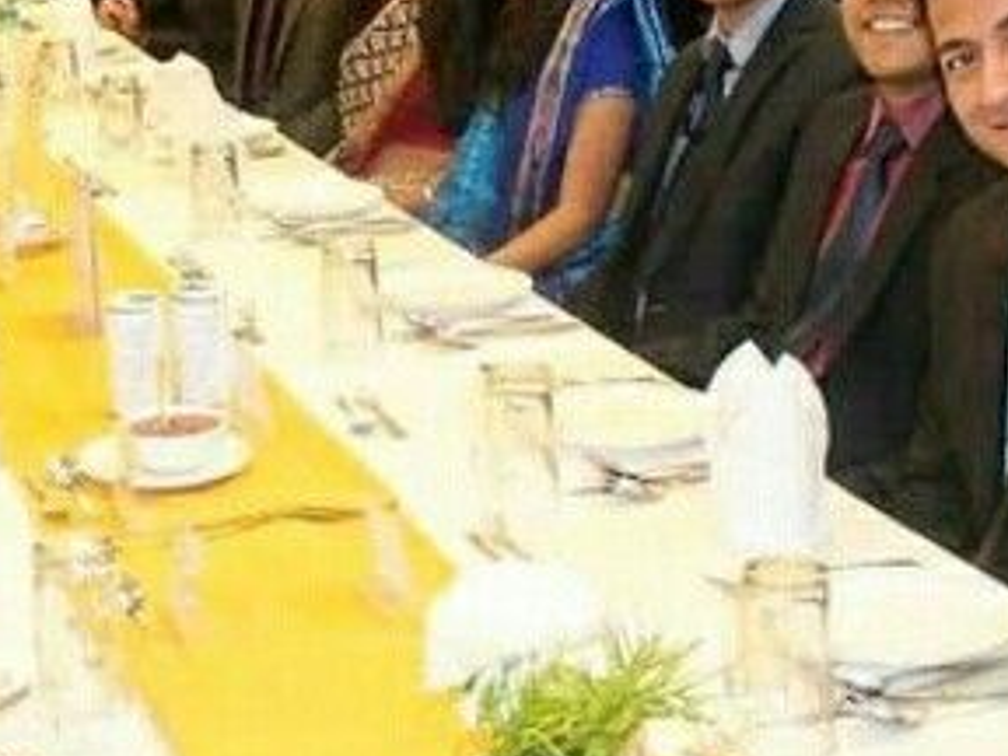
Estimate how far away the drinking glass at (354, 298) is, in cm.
292.8
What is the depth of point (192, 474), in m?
2.445
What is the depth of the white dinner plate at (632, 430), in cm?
251.4
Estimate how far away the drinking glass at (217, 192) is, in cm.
365.0
